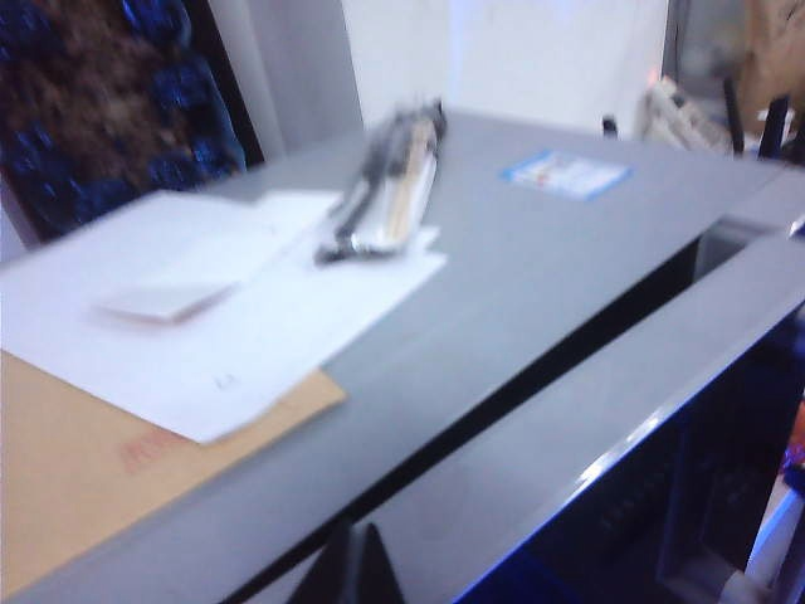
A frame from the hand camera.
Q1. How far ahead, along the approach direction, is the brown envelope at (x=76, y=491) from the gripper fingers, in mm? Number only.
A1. 58

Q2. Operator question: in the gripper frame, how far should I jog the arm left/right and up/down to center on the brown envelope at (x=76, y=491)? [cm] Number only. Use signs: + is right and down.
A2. (-9.3, 5.4)

